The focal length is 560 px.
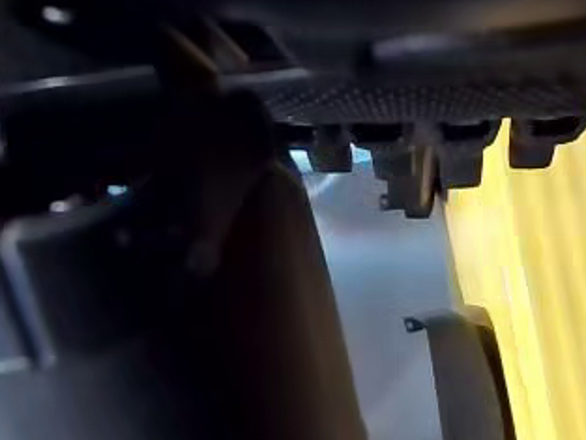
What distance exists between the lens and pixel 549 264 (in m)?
0.21

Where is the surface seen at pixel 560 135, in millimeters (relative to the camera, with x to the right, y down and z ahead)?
(53, -17, 108)

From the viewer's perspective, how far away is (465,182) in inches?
4.93

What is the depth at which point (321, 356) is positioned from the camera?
0.07 meters

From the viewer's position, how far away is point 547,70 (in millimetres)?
59

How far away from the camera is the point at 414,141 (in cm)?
10.2

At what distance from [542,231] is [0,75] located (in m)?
0.20

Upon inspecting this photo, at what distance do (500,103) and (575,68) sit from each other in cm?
1.4

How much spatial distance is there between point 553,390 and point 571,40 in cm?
18.6

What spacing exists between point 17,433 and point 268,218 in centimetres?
3.1

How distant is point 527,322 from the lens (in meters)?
0.21

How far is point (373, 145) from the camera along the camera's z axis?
4.22 inches

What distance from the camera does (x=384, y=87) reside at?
0.07 m

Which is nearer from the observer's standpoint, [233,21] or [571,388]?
[233,21]

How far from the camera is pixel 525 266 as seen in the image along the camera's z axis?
20.9cm

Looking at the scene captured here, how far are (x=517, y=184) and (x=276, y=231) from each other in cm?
17.5

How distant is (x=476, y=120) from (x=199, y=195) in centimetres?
4.7

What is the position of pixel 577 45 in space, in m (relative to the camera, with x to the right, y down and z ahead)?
(0.028, -0.017, 0.054)

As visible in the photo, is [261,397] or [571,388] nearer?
[261,397]

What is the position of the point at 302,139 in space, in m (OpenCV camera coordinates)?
(0.002, -0.014, 0.101)

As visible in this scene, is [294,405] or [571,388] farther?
[571,388]
